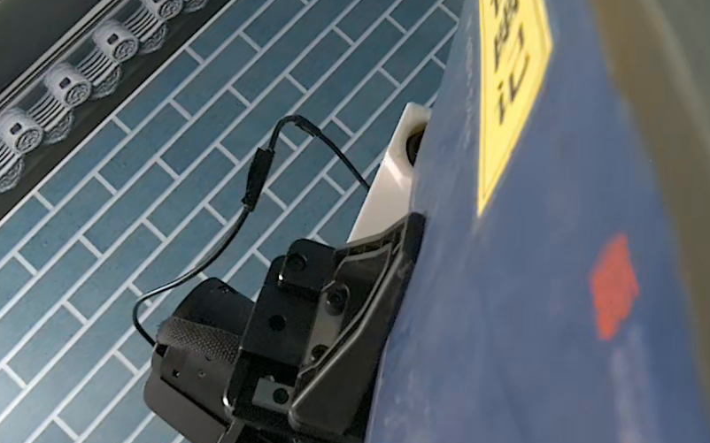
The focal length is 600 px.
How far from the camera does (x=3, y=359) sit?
708 mm

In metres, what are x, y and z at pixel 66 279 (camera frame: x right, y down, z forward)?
(-0.338, 0.068, 0.732)

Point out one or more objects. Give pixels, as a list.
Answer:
- cover (541, 349)

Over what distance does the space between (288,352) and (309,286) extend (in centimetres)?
2.3

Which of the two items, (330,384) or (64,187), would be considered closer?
(330,384)

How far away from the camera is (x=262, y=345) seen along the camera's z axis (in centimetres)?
20.2

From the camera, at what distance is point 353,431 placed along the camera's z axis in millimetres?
188

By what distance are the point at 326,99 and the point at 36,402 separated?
0.484 meters

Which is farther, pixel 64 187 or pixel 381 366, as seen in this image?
pixel 64 187

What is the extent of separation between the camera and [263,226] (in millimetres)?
755

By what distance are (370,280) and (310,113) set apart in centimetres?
62.0

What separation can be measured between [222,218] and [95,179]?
0.163 metres

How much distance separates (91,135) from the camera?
0.778 metres

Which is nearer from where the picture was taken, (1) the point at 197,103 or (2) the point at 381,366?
(2) the point at 381,366

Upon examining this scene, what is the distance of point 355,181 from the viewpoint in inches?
30.38

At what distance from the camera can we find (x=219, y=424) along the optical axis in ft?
0.940

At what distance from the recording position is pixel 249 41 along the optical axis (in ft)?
2.683

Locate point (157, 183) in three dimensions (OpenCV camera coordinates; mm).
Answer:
(-241, -40, 764)
